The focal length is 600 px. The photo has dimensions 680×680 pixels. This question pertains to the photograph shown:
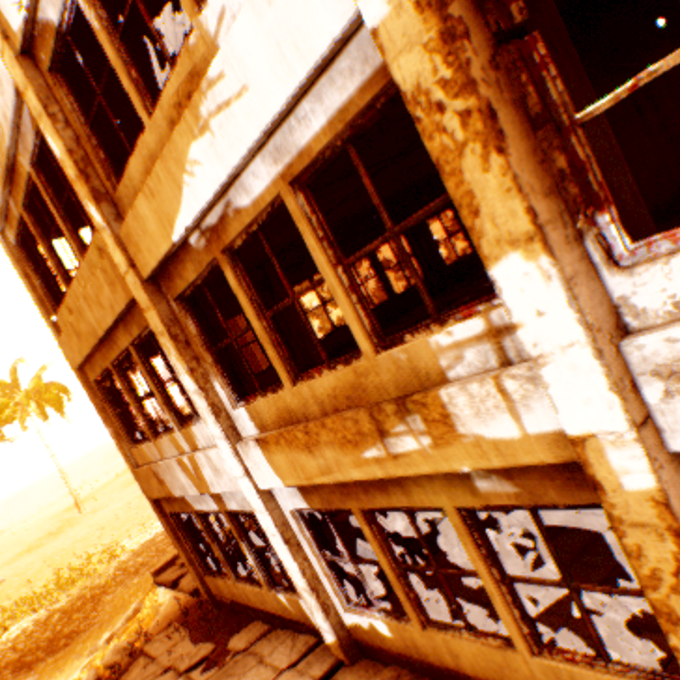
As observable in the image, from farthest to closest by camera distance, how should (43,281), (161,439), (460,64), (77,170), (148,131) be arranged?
1. (43,281)
2. (161,439)
3. (77,170)
4. (148,131)
5. (460,64)

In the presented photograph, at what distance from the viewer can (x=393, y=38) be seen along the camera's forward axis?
3.53m

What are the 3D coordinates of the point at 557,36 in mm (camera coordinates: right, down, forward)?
(1161, -1646, 3869)

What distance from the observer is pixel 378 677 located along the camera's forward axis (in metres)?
6.91

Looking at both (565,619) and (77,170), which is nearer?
(565,619)

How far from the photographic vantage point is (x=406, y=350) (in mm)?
4816

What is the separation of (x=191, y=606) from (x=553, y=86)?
12.5m

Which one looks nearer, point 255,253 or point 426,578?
point 426,578

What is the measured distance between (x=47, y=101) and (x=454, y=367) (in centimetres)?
598

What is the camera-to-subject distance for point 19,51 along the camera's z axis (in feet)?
23.5

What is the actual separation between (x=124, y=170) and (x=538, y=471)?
5476 millimetres

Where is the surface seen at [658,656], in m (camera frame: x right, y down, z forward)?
(2.72, 2.77, 5.30)

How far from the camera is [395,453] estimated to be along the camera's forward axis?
520cm

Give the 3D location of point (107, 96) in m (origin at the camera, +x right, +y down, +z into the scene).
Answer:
(-3.77, -3.82, 9.74)

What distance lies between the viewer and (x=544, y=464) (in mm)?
4134

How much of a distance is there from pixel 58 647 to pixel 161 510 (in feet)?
31.9

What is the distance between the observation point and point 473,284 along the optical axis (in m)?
13.6

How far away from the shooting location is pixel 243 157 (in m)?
5.08

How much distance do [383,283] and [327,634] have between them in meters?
10.4

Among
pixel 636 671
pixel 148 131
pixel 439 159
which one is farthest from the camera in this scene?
pixel 148 131

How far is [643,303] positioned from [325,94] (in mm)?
2428

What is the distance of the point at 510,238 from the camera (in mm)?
3495

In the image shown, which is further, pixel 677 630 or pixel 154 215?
pixel 154 215
